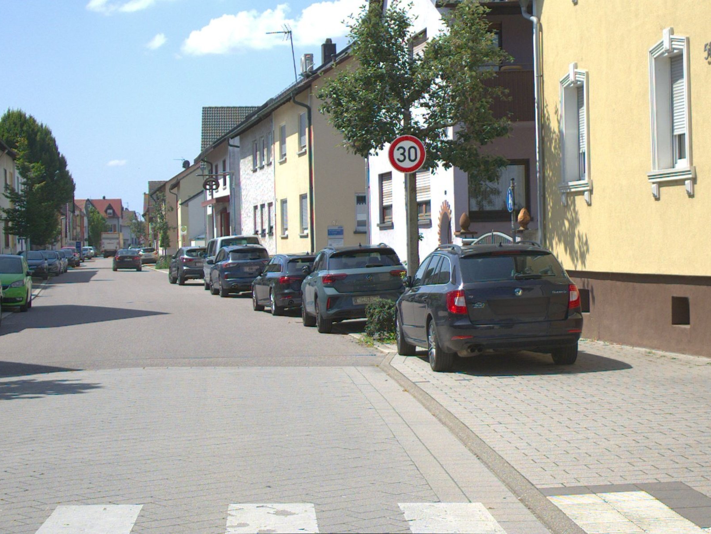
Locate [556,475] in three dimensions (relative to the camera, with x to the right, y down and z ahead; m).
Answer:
(1.34, 1.38, 10.20)

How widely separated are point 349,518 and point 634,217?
1286cm

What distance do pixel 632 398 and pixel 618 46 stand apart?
311 inches

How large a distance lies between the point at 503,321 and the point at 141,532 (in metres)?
9.40

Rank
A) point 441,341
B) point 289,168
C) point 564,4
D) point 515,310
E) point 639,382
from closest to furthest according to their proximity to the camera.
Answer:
point 639,382 → point 515,310 → point 441,341 → point 564,4 → point 289,168

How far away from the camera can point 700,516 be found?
856 cm

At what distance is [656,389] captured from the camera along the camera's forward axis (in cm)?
1554

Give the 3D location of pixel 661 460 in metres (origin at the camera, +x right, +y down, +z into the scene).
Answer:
(2.13, 1.34, 10.63)

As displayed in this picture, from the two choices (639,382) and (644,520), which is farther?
(639,382)

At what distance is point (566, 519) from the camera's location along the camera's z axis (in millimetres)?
8607

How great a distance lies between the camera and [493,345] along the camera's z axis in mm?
17149

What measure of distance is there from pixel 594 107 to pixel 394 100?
11.3 ft

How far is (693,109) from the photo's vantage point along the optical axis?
19256mm

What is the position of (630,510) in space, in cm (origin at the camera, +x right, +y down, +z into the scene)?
(159, 140, 884)

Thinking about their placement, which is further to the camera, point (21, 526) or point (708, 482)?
point (708, 482)

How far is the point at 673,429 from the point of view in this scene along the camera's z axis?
12.3 m

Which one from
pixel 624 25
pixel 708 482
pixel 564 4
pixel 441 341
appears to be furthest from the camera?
pixel 564 4

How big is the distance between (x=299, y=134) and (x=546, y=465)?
4460 cm

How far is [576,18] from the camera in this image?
23082 mm

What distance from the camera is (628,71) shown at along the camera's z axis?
69.0ft

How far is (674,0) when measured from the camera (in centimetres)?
1925

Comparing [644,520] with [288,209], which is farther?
[288,209]

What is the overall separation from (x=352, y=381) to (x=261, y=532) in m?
9.39
